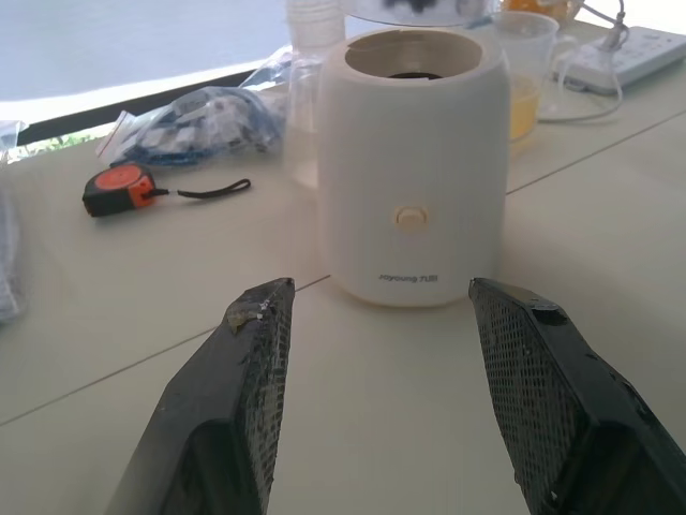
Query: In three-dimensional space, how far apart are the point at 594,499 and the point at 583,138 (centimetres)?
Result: 48.9 centimetres
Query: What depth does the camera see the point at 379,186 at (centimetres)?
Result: Depth: 24.8 centimetres.
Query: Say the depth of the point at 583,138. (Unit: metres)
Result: Roughly 0.460 metres from the viewpoint.
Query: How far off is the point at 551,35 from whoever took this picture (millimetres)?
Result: That's 395 millimetres.
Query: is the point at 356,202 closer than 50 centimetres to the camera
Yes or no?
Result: Yes.
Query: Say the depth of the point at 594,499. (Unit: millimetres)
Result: Depth: 61 millimetres.
